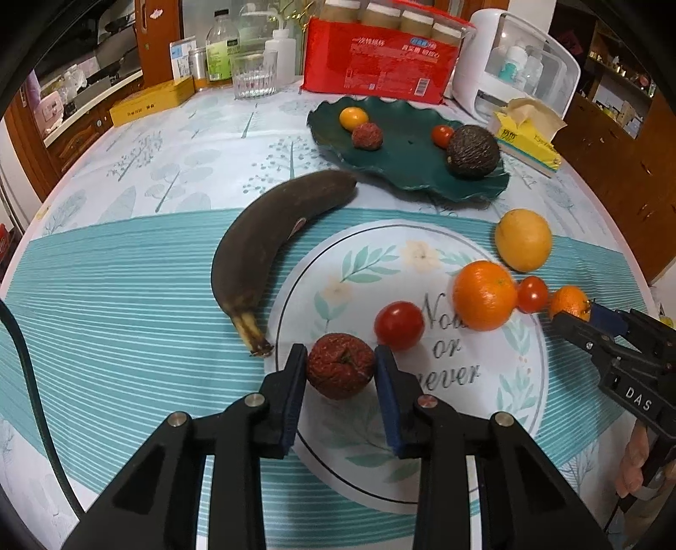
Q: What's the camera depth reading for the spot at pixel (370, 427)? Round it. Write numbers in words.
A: twelve centimetres
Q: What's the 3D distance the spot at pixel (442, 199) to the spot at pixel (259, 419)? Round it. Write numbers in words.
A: twenty-three centimetres
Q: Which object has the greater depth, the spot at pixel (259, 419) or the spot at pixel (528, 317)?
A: the spot at pixel (528, 317)
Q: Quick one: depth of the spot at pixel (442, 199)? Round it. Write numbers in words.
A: twenty-two centimetres
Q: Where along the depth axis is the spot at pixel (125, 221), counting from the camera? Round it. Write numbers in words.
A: eighteen centimetres
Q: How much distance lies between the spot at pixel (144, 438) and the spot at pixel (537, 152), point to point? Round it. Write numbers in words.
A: fifty-eight centimetres
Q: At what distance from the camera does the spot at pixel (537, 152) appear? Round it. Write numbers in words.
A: thirty centimetres
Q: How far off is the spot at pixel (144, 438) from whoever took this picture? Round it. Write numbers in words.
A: ten centimetres
